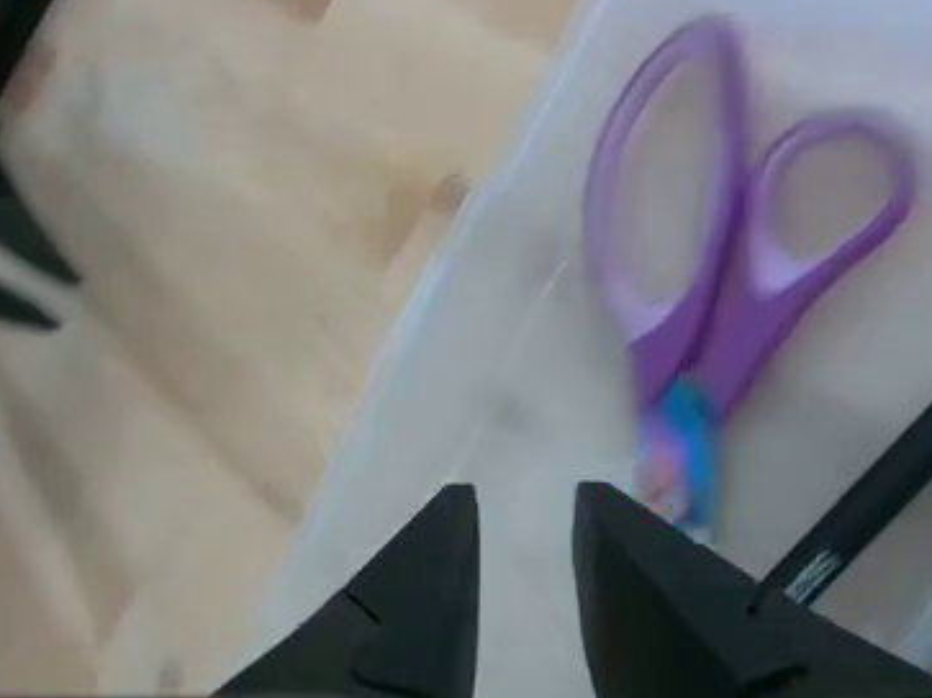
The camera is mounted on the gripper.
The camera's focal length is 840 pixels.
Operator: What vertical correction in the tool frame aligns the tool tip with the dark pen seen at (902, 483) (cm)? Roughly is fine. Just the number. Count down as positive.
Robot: 2
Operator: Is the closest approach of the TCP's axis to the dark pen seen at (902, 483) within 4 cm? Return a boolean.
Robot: false
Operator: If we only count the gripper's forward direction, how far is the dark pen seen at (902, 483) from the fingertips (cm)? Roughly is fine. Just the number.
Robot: 6
